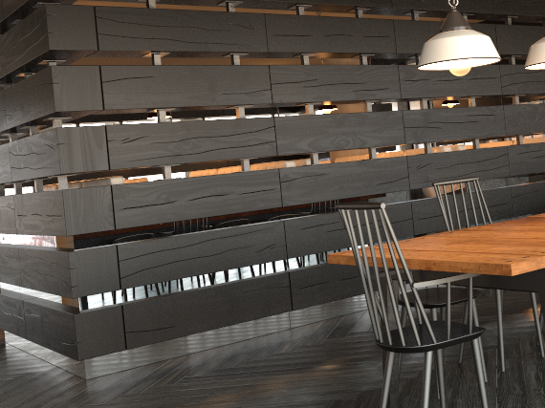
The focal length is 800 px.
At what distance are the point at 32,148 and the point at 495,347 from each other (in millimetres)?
3345

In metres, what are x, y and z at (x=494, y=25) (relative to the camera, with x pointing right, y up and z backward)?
(2.05, 1.67, -7.13)

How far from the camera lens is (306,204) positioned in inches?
244

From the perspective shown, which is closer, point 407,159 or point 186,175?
point 407,159

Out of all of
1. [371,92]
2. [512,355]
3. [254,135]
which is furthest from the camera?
[371,92]

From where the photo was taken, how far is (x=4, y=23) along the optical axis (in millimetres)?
6286

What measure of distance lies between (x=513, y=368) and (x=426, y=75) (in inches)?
128

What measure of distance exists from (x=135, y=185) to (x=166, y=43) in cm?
99

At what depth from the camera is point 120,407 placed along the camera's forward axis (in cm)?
464

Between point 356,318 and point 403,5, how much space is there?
2.65 metres

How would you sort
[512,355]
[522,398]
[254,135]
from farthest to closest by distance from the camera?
[254,135], [512,355], [522,398]

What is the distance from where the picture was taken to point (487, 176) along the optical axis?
23.1 feet

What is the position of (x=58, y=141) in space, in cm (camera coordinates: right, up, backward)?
(-128, 40, -529)

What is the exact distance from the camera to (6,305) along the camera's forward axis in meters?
6.87

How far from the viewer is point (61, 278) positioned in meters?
5.49

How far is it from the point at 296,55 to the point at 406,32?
1042 millimetres

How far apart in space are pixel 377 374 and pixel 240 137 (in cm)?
215

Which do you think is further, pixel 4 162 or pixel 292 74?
pixel 4 162

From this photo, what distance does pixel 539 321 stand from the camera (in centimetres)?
453

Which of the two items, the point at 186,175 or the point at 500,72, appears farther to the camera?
the point at 186,175

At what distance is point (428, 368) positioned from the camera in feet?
9.97

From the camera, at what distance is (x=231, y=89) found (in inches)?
230

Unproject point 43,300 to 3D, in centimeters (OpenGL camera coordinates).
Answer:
(-155, -66, -613)
